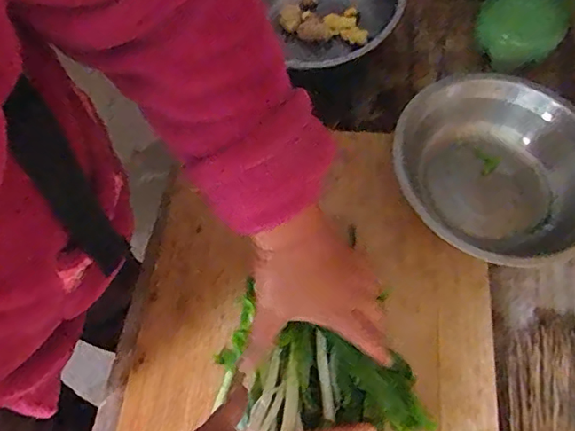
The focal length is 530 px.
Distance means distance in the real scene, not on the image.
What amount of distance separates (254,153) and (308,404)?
0.237 meters

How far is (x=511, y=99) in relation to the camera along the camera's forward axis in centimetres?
58.1

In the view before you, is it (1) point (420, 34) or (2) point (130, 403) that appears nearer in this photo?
(2) point (130, 403)

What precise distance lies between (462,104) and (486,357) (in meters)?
0.273

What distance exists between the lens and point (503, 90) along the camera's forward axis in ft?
1.903

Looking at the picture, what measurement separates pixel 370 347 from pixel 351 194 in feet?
0.591

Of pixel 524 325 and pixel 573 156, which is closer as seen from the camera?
pixel 524 325

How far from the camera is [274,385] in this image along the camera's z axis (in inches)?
18.60

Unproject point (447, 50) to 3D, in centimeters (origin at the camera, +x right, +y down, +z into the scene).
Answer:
(21.1, -21.6, 68.5)

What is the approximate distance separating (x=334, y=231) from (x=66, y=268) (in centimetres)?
26.0

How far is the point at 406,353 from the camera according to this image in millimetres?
502

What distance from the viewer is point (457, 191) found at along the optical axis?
1.875 ft

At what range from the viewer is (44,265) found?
1.073ft

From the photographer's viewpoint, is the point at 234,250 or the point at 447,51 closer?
the point at 234,250

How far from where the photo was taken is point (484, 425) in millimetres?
468

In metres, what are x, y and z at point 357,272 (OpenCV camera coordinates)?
(0.065, 0.053, 0.486)

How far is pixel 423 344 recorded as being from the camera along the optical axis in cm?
50.5

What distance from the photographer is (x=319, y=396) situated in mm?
466

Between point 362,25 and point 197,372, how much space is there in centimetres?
51.4

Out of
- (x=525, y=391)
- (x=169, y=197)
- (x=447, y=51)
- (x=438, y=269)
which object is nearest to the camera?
(x=525, y=391)

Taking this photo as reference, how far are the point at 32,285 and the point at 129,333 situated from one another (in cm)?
24.2

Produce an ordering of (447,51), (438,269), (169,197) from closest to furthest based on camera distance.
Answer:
1. (438,269)
2. (169,197)
3. (447,51)

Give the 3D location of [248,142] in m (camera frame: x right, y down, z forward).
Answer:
(-0.027, -0.050, 0.359)
